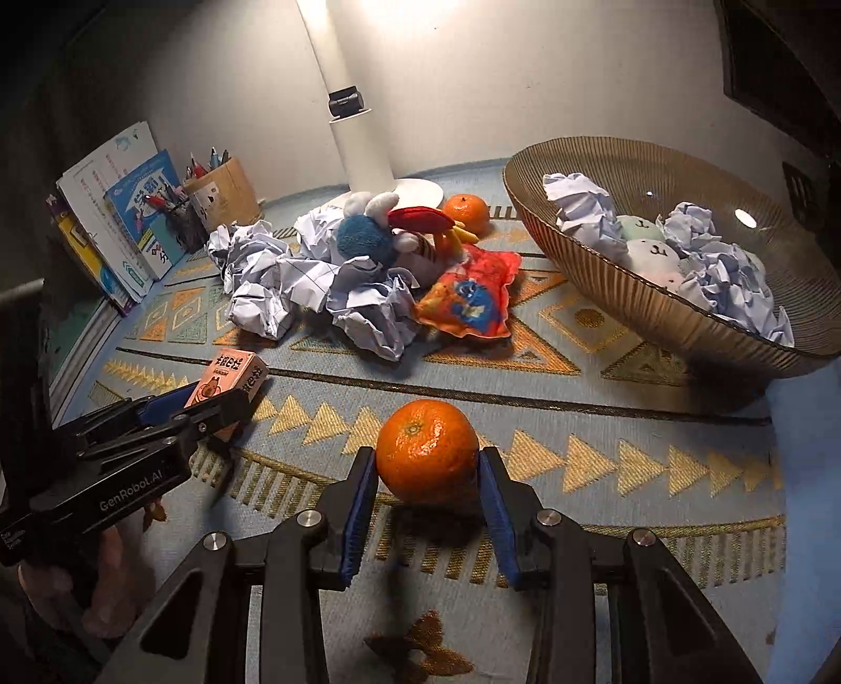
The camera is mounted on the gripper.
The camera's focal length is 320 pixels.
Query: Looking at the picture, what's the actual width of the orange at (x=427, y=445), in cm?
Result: 3.7cm
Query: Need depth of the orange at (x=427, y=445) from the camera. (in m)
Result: 0.108m
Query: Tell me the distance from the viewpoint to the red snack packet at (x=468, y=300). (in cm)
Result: 17.2cm
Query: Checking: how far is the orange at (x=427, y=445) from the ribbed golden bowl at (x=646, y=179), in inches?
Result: 12.5in
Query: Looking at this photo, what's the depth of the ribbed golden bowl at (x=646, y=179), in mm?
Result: 214mm
